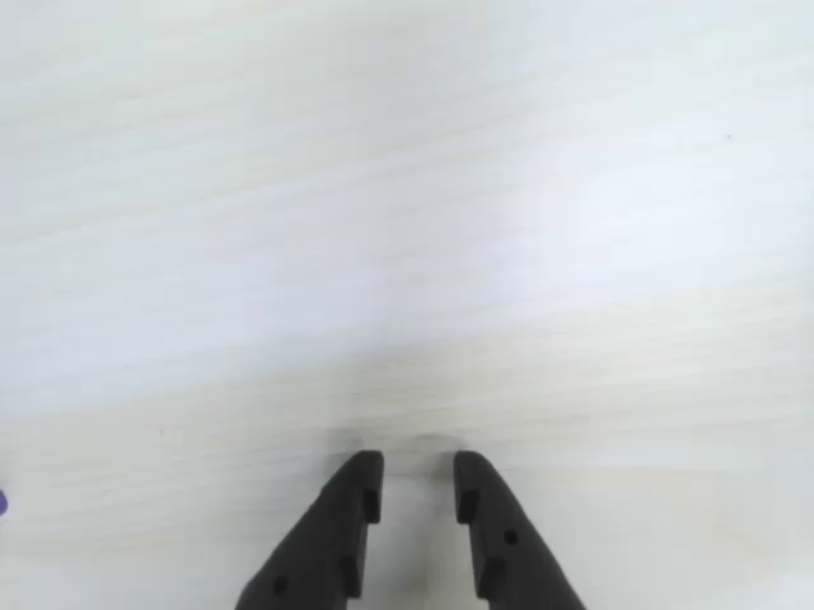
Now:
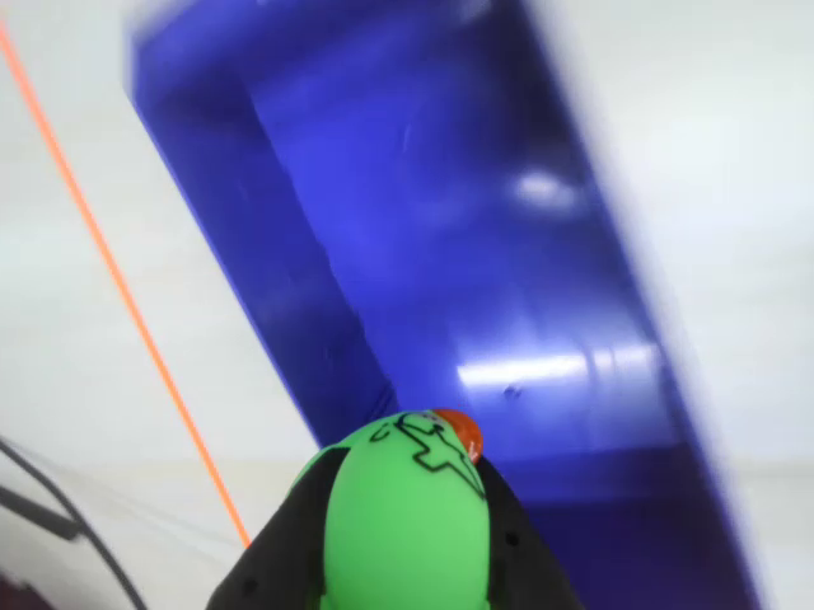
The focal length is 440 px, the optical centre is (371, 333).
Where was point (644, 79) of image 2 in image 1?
out of view
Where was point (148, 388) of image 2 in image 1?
out of view
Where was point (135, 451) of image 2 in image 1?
out of view
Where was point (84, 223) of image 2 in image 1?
out of view
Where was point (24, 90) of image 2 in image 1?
out of view
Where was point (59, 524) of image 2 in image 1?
out of view
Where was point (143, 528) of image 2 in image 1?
out of view
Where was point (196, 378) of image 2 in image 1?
out of view
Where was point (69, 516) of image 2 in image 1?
out of view
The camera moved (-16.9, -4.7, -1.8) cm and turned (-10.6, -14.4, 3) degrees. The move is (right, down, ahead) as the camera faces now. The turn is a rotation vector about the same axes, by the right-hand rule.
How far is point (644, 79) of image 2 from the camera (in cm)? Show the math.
In image 1: out of view, so can't triangulate
Depth ≈ 14.7 cm
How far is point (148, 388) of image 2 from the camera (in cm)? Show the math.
In image 1: out of view, so can't triangulate
Depth ≈ 26.5 cm
